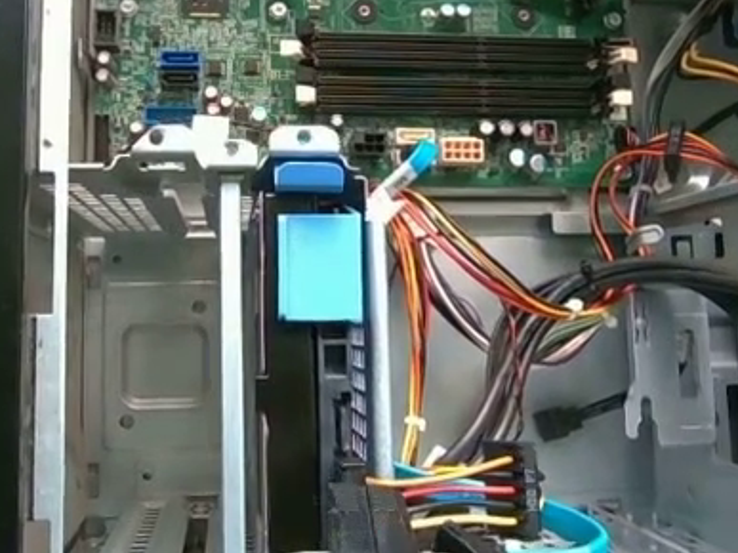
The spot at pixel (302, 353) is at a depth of 186 mm.
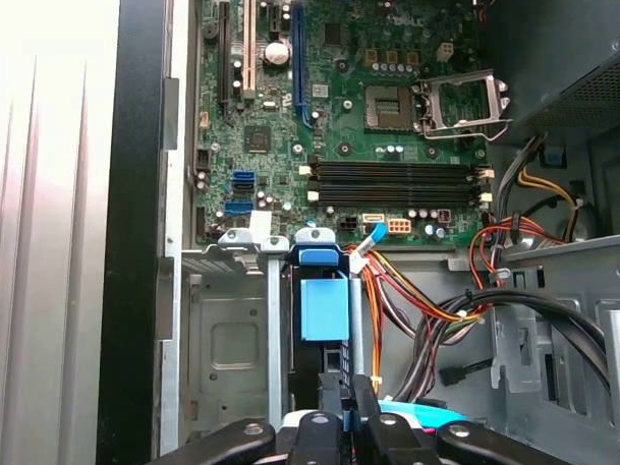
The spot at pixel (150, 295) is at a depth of 149 mm.
